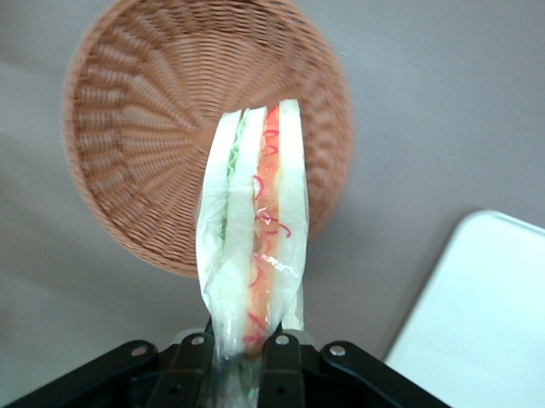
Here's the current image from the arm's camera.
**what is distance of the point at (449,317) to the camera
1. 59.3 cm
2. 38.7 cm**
2

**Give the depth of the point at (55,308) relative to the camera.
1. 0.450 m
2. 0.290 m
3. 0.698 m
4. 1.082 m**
1

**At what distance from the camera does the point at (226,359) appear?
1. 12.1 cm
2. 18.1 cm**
1

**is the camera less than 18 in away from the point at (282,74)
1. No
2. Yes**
2

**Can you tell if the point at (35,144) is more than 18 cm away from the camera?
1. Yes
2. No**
1

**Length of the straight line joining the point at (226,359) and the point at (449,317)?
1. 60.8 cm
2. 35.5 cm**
2

